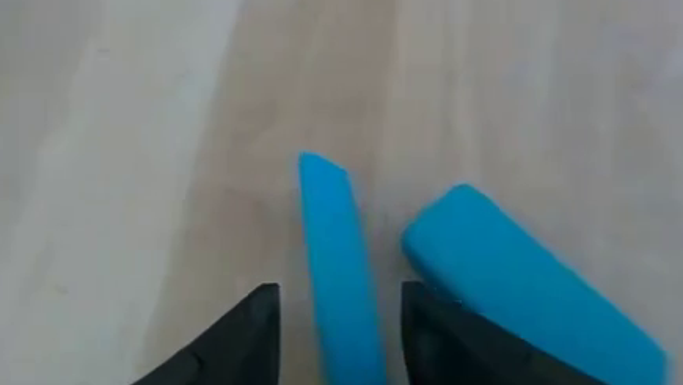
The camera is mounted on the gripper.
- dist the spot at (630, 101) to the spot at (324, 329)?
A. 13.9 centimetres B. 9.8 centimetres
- B. 9.8 centimetres
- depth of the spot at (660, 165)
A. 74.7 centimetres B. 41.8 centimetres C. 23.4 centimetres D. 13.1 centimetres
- D. 13.1 centimetres
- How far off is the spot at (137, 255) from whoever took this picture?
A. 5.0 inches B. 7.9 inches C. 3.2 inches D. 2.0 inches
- A. 5.0 inches
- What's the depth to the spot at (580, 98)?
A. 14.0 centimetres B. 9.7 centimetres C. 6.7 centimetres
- A. 14.0 centimetres
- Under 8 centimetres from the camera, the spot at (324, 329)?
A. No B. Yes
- A. No
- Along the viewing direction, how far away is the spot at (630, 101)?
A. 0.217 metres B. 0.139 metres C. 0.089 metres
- B. 0.139 metres
